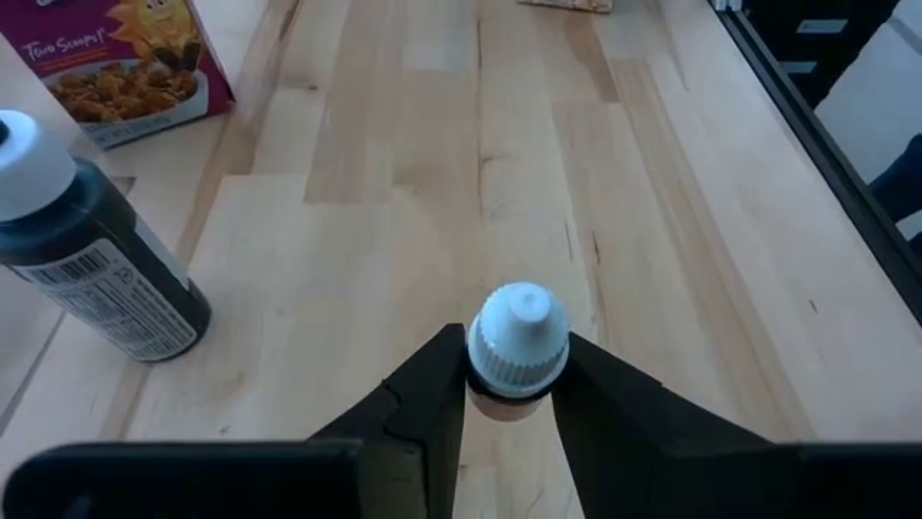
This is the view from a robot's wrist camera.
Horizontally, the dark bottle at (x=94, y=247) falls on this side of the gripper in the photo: left
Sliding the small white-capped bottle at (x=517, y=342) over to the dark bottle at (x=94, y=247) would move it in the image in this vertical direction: up.
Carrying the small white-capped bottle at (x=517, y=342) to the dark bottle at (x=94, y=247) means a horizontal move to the left in the frame.
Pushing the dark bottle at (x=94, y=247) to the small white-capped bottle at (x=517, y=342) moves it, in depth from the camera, closer
